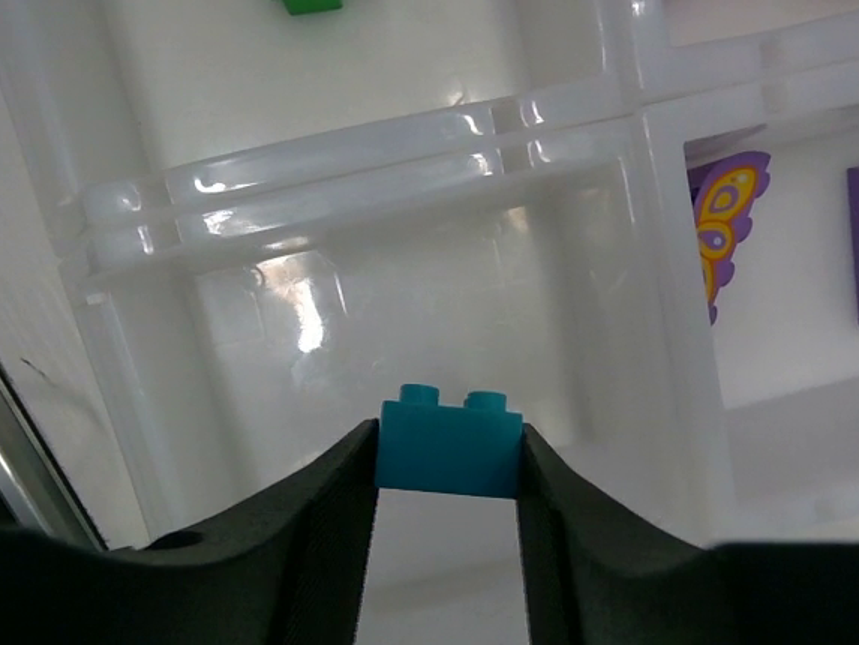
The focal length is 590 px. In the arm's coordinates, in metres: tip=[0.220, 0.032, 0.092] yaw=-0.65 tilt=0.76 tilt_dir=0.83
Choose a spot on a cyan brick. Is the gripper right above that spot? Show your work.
Cyan brick: at (448, 440)
Going straight down, the gripper lands at: (445, 433)
Offset right in the image ≈ 0.001 m
Offset up in the image ≈ 0.002 m
Image right, in the arm's axes = (cos(yaw), sin(yaw)) = (cos(-0.65), sin(-0.65)) = (0.796, -0.605)
Image up, in the arm's axes = (-sin(yaw), cos(yaw)) = (0.605, 0.796)
Move = offset right × image right + offset up × image up = 0.001 × (0.796, -0.605) + 0.002 × (0.605, 0.796) = (0.002, 0.001) m
Target = tip + move = (0.220, 0.032) + (0.002, 0.001) = (0.222, 0.033) m
Length of the move = √(0.002² + 0.001²) = 0.002 m
Lined up (within 0.02 m)? 0.002 < 0.02, so yes
